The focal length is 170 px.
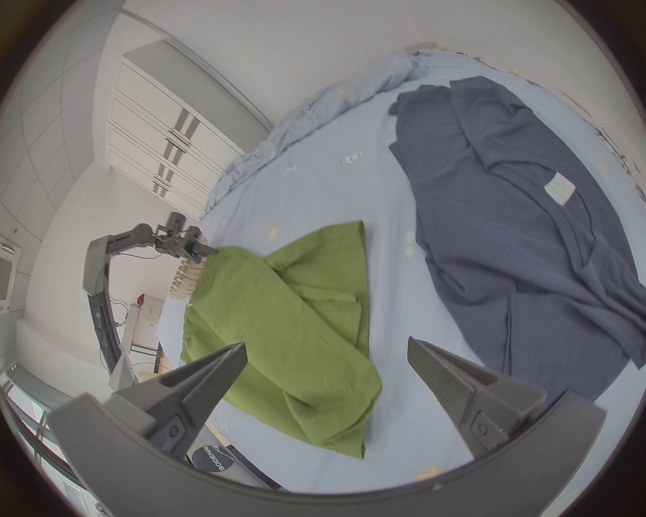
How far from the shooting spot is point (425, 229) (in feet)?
0.53

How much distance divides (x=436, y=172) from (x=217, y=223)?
0.88 meters

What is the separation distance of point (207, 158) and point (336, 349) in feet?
5.98

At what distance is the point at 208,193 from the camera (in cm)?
168.6

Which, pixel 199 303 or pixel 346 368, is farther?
pixel 199 303

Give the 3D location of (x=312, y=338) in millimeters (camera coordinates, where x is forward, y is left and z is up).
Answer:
(187, 11, -90)

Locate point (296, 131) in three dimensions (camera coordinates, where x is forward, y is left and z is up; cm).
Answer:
(58.9, 9.8, 49.8)

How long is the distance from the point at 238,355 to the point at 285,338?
0.437 feet

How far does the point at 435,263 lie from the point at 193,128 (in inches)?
69.54

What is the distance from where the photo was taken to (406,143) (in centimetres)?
24.5

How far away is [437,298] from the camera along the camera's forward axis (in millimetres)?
142

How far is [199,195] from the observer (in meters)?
1.72

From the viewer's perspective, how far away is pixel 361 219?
0.791ft

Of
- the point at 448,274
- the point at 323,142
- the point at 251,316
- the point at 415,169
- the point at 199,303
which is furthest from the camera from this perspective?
the point at 323,142

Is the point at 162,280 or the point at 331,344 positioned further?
the point at 162,280

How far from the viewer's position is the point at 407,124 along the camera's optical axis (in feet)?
0.86

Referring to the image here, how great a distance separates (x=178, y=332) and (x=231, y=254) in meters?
0.49

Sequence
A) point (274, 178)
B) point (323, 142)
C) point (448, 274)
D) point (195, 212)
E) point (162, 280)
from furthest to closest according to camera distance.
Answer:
point (162, 280)
point (195, 212)
point (274, 178)
point (323, 142)
point (448, 274)

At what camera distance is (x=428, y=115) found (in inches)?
9.37

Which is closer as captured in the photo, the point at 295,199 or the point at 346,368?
the point at 346,368

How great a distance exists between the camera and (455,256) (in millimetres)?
134

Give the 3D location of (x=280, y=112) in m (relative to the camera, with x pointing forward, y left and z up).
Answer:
(1.317, 0.393, 1.377)

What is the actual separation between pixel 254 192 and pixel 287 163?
0.17m
